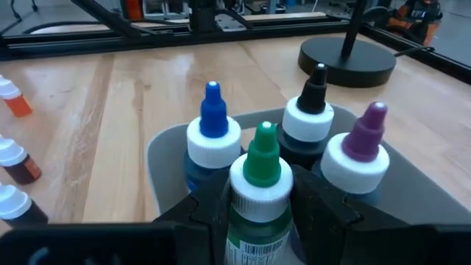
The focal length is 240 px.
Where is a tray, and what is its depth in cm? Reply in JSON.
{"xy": [413, 199], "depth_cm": 12.1}
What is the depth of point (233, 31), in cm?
47.9
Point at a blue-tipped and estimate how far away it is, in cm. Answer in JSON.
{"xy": [213, 124], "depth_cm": 11.0}
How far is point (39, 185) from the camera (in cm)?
20.7
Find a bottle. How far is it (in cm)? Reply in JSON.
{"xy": [260, 173], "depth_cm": 8.7}
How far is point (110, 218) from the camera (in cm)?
18.6
